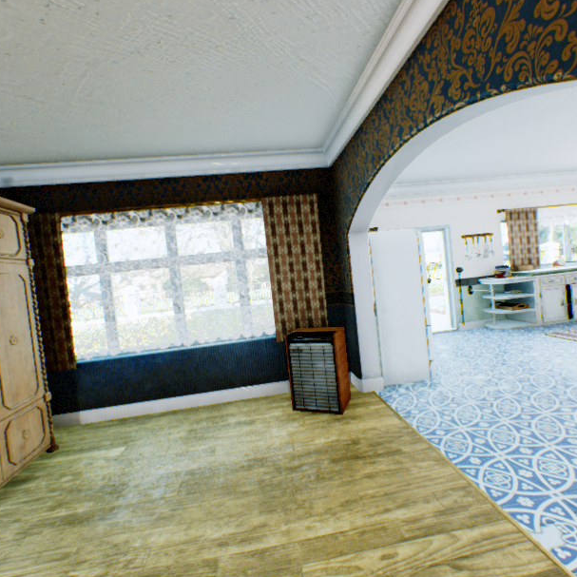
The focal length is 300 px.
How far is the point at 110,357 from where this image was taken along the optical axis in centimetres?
390

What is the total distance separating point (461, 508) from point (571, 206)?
26.0 feet

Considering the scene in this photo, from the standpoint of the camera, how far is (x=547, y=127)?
13.3 ft

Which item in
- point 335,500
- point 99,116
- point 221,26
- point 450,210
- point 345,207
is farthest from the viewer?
point 450,210

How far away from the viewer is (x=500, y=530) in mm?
1766

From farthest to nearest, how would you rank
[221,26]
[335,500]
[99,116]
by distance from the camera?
[99,116], [335,500], [221,26]

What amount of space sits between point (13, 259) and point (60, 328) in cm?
105

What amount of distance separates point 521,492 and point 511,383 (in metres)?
2.05

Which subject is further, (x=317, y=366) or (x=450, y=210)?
(x=450, y=210)

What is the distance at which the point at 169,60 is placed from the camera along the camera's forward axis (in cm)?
215

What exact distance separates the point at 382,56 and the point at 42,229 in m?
4.03

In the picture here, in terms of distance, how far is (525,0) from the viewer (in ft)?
4.01

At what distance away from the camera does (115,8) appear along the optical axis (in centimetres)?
171

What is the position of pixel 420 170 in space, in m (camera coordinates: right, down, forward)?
(2.38, -2.12, 5.43)

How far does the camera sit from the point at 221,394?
4.06 meters

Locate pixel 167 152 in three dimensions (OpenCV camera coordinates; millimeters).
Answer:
(-1449, -1636, 3640)

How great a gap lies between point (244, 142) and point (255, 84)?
1081 millimetres

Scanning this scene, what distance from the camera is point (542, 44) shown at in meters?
1.18

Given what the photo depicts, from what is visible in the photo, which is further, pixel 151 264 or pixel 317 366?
pixel 151 264

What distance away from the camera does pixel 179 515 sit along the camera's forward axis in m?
2.15

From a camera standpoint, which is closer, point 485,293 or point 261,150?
point 261,150

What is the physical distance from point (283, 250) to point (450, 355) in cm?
331

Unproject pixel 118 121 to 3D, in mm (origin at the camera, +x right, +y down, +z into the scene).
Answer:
(-1607, -1583, 2860)
